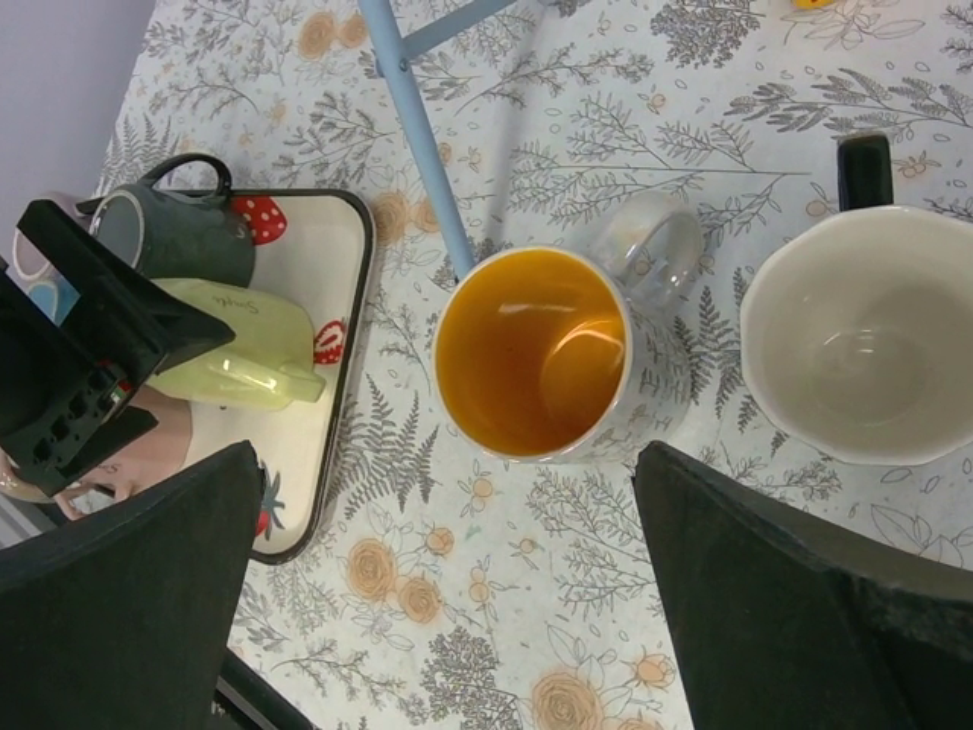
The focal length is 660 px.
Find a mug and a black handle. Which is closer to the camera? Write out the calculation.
Mug: at (893, 303), depth ≈ 27.3 cm
Black handle: at (862, 151), depth ≈ 22.5 cm
Comparison: 22.5 < 27.3
Answer: black handle
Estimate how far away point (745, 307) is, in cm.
22.6
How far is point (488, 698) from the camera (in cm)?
37.6
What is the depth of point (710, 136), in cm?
35.2
